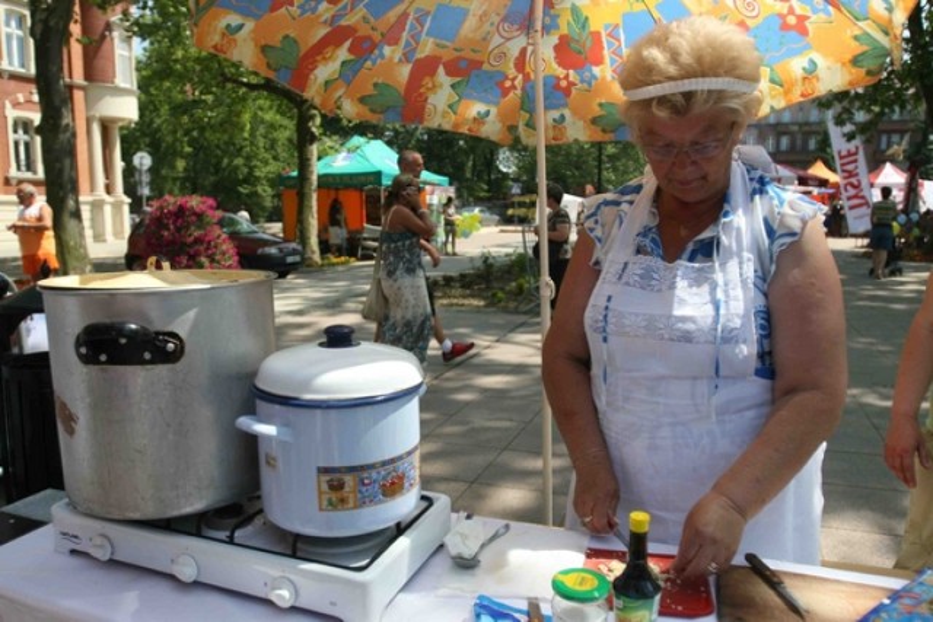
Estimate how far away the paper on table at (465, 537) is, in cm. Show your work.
Edge pixels: (464, 512), (464, 557)
Real size parallel to the image plane ≈ 8.9 cm
Size in pixels = 557 - 512 = 45 px
Focal length ≈ 740 px
Distance = focal length × real size / size in pixels = 740 × 8.9 / 45 = 146.4 cm
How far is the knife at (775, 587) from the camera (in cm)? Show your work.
Edge pixels: (746, 553), (806, 615)
Real size parallel to the image plane ≈ 15.1 cm
Size in pixels = √((806 - 746)² + (615 - 553)²) = 86 px
Distance = focal length × real size / size in pixels = 740 × 15.1 / 86 = 129.9 cm
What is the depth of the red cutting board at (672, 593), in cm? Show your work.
Edge pixels: (590, 547), (707, 619)
Real size parallel to the image plane ≈ 24.0 cm
Size in pixels = √((707 - 590)² + (619 - 547)²) = 137 px
Distance = focal length × real size / size in pixels = 740 × 24.0 / 137 = 129.6 cm
